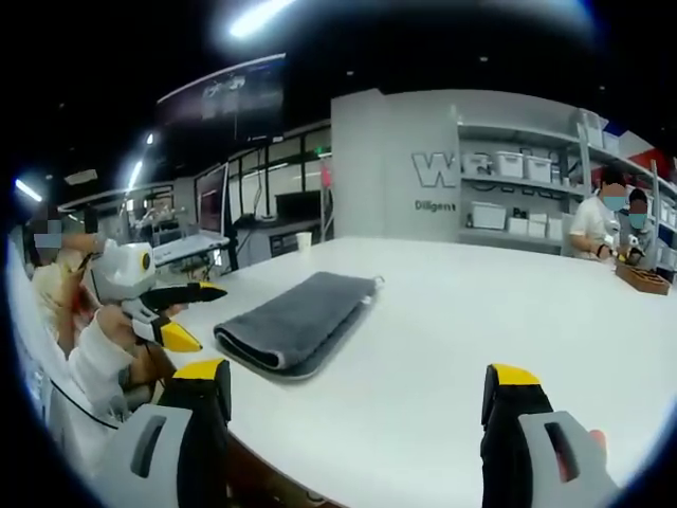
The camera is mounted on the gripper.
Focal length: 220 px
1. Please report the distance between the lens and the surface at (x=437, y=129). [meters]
Around 2.321 meters.
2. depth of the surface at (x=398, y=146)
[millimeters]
The depth is 2610 millimeters.
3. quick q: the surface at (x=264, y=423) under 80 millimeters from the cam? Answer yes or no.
no
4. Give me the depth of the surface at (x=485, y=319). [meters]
Depth: 0.381 meters.
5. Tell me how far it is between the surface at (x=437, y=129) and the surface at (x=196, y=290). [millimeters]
Straight line: 3003 millimeters.
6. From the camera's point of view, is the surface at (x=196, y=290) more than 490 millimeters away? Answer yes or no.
no
